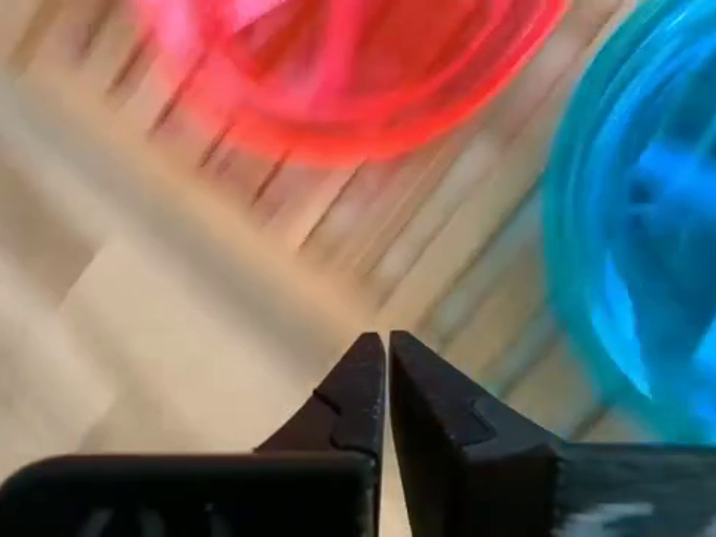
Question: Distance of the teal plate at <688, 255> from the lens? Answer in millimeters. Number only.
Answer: 155

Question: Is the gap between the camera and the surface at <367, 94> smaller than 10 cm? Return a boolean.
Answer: false

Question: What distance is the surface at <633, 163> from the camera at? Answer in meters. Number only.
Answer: 0.155

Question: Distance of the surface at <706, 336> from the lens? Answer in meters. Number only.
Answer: 0.152

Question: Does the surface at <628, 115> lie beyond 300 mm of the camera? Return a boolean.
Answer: false

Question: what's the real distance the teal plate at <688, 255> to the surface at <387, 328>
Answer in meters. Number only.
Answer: 0.100

